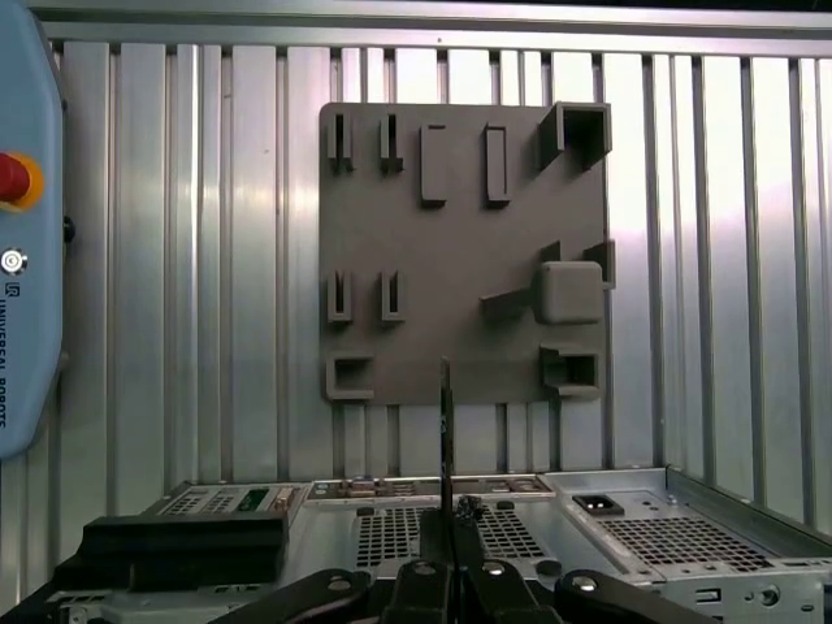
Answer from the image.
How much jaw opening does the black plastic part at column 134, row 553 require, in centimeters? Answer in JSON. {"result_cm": 3.3}
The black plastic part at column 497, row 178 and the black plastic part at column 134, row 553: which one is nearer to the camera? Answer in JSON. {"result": "black plastic part at column 134, row 553"}
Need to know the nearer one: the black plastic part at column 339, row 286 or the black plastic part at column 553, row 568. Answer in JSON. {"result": "black plastic part at column 553, row 568"}
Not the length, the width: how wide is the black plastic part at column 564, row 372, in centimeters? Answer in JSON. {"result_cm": 4.0}
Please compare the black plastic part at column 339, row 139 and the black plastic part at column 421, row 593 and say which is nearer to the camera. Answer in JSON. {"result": "black plastic part at column 421, row 593"}
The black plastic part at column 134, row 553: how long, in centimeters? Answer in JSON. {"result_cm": 8.9}
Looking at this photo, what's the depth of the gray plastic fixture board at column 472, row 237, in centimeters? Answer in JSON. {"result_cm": 37.0}
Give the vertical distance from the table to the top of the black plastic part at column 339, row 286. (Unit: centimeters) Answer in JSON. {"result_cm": 3.0}
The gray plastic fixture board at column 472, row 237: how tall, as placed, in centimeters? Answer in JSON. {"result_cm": 14.2}
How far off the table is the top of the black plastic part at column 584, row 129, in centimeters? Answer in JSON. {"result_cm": 4.3}
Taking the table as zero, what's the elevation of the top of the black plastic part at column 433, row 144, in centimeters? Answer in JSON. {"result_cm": 1.6}
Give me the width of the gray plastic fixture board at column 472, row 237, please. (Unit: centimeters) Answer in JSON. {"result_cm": 19.9}
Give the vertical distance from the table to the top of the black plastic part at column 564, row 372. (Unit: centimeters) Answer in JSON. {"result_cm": 4.3}
